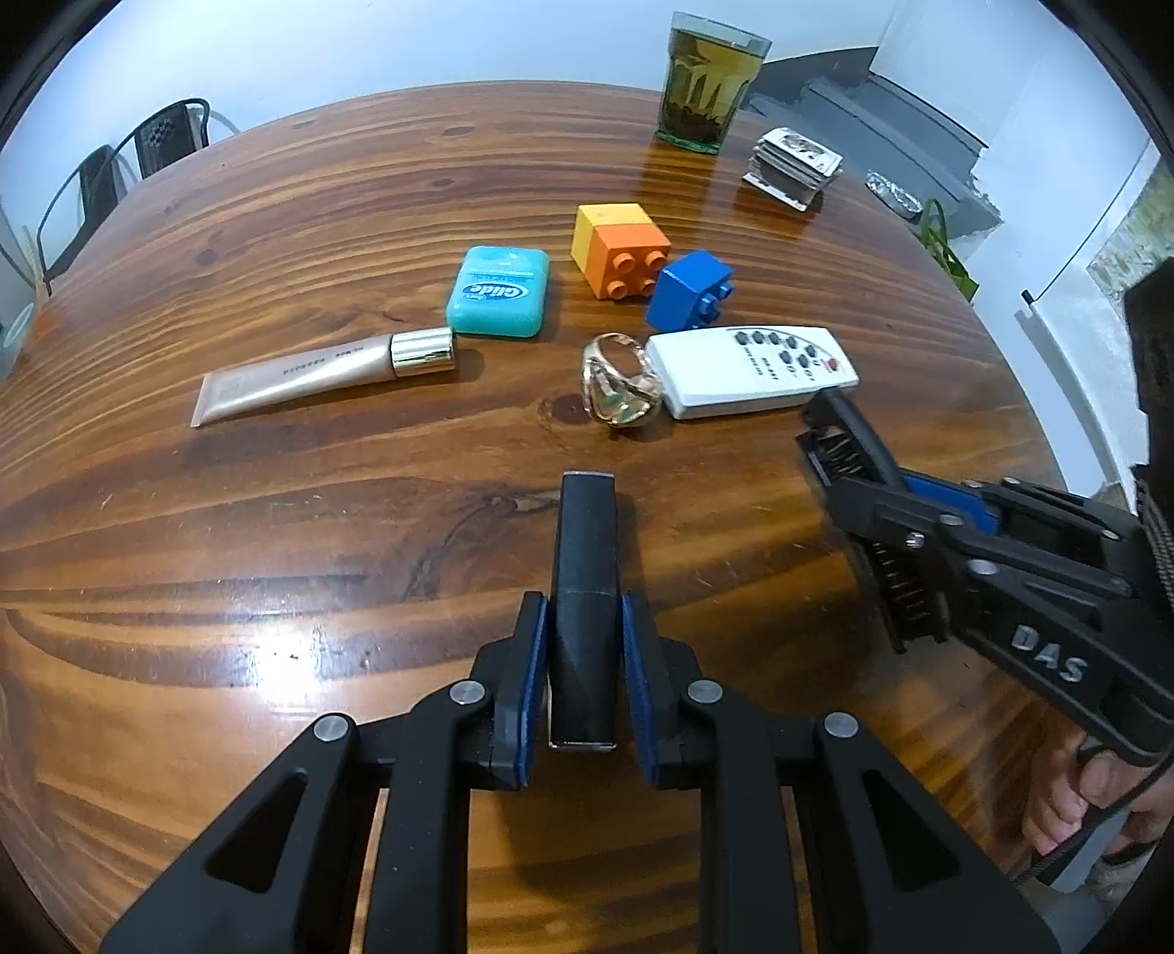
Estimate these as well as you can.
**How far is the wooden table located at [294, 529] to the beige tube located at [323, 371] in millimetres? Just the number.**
61

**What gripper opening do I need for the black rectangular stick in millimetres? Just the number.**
17

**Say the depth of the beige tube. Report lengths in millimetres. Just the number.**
150

